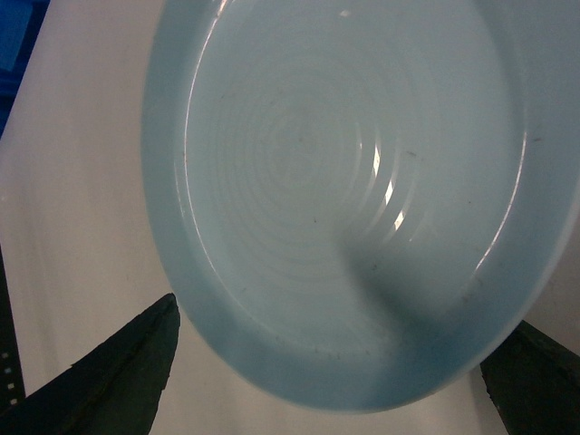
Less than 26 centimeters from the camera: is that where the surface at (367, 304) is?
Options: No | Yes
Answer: Yes
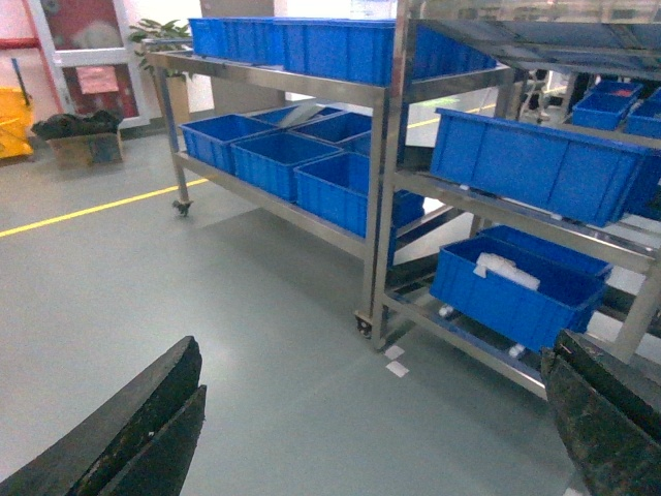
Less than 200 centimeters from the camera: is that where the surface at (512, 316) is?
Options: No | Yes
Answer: Yes
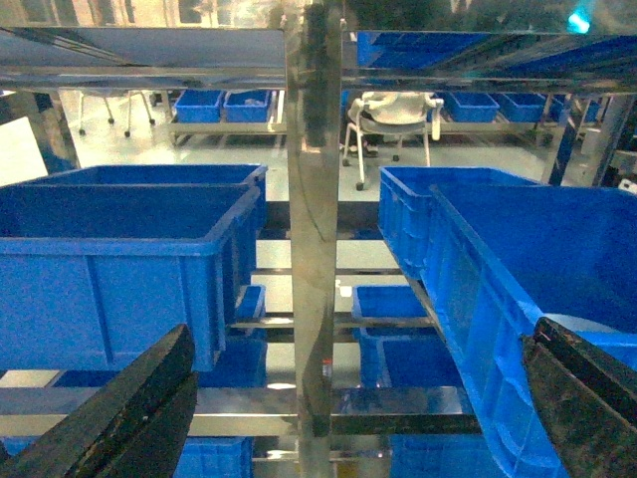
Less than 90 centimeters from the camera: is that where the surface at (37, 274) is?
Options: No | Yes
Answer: Yes
